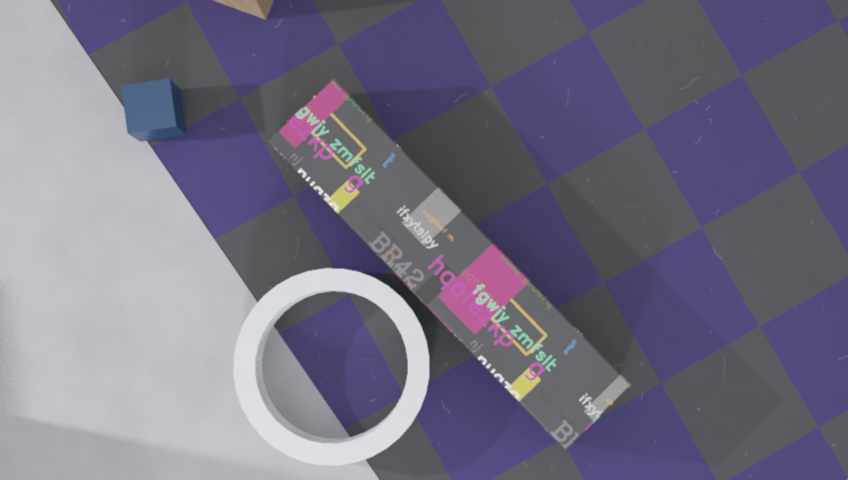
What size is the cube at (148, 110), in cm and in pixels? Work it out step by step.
True span: about 2.8 cm
Endpoints: (125, 114), (182, 106)
Span in pixels = sqrt((182 - 125)^2 + (114 - 106)^2) = 58 px
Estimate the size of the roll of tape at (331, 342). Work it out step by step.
True span: about 9.6 cm
Endpoints: (331, 269), (331, 464)
Span in pixels = 464 - 269 = 195 px
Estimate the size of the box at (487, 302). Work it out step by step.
True span: about 20.8 cm
Endpoints: (300, 110), (598, 417)
Span in pixels = sqrt((598 - 300)^2 + (417 - 110)^2) = 428 px
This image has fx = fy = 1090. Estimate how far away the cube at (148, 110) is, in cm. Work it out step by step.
Depth = focal length * true span / span in pixels = 1090 * 2.8 / 58 = 52.6 cm
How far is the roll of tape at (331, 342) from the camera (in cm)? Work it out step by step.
Depth = focal length * true span / span in pixels = 1090 * 9.6 / 195 = 53.7 cm
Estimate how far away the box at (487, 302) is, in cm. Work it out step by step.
Depth = focal length * true span / span in pixels = 1090 * 20.8 / 428 = 53.0 cm
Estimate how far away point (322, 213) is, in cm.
56.8
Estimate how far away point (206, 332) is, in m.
0.563
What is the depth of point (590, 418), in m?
0.522
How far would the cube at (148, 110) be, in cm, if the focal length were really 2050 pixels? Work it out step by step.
Depth = focal length * true span / span in pixels = 2050 * 2.8 / 58 = 99.0 cm
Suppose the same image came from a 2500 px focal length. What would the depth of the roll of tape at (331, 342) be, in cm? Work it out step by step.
Depth = focal length * true span / span in pixels = 2500 * 9.6 / 195 = 123.1 cm
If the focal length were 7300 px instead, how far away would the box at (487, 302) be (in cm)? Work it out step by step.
Depth = focal length * true span / span in pixels = 7300 * 20.8 / 428 = 354.8 cm
